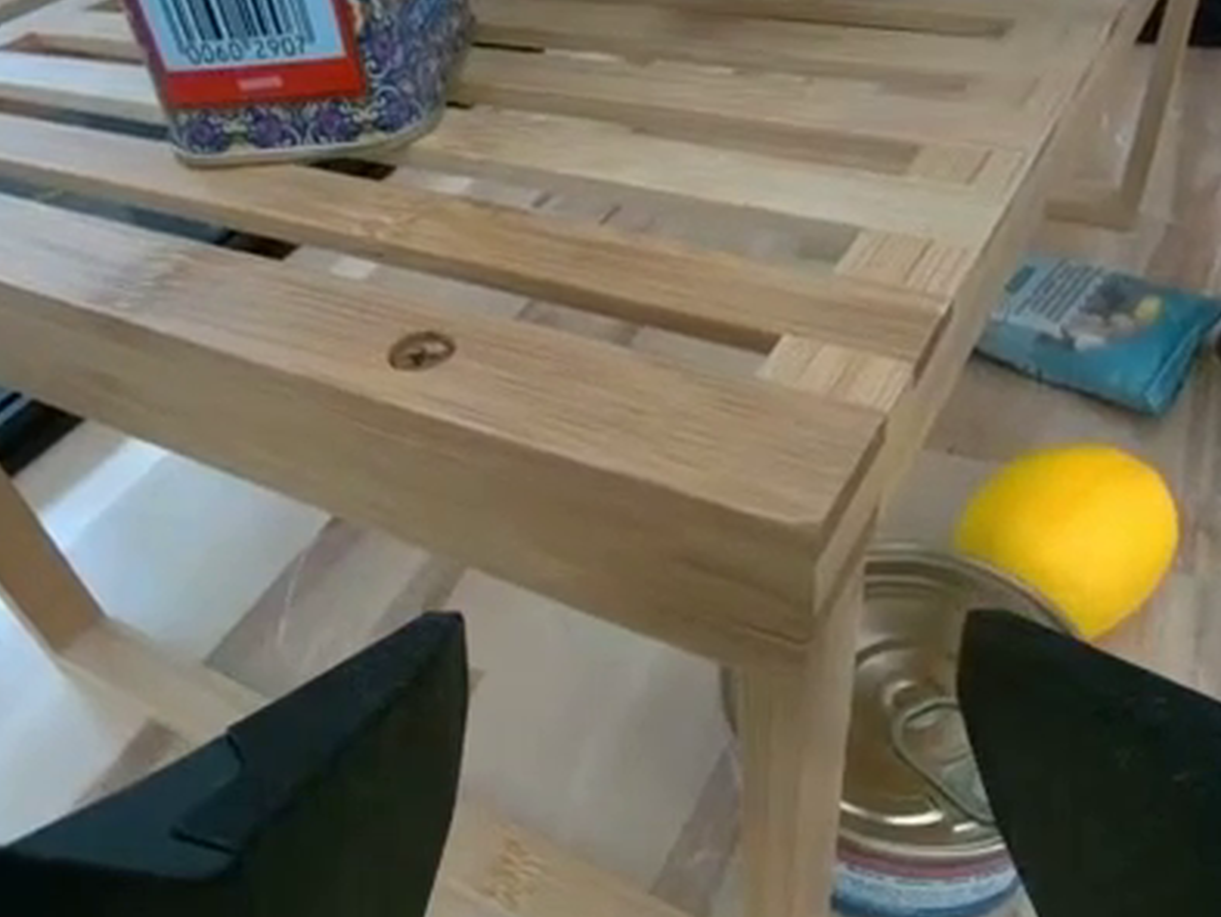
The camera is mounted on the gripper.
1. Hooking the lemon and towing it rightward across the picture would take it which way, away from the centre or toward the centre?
away from the centre
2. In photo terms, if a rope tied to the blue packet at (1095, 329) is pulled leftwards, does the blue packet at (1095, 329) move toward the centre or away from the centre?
toward the centre
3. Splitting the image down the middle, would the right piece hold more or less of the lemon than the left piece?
more
